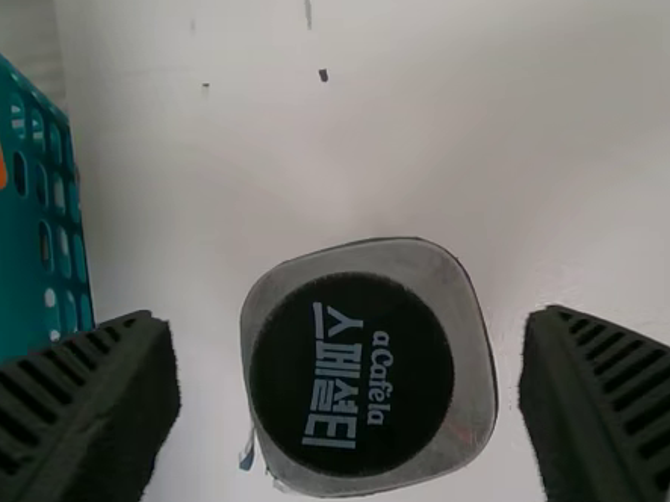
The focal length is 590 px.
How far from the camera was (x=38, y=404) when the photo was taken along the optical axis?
0.092m

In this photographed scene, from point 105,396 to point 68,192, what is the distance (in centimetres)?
24.6

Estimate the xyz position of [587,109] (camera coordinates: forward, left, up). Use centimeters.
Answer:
(27.4, -12.0, 6.8)

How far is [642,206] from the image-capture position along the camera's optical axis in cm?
26.4

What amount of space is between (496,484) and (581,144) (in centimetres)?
16.2

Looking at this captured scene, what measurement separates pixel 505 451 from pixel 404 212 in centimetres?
11.8

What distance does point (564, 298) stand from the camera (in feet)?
0.857

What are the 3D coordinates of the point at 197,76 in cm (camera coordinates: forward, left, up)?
(29.8, 6.6, 8.5)

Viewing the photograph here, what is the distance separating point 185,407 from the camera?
27.3 centimetres

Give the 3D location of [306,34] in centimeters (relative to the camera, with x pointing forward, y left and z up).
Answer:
(29.5, 1.3, 10.6)

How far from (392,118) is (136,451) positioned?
216mm

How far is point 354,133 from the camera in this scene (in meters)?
0.285

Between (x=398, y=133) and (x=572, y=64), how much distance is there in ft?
0.298

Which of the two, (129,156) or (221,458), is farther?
(129,156)

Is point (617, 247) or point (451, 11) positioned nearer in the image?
point (617, 247)

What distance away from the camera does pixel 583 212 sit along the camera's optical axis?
26.6cm

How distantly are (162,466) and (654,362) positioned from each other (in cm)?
23.4

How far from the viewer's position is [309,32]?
29.5 cm

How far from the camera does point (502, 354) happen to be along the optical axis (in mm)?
261

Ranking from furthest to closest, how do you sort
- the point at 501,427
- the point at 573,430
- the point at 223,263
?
the point at 223,263, the point at 501,427, the point at 573,430

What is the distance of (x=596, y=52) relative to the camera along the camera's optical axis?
277 millimetres

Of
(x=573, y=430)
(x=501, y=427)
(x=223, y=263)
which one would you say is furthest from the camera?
(x=223, y=263)

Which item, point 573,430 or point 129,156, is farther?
point 129,156
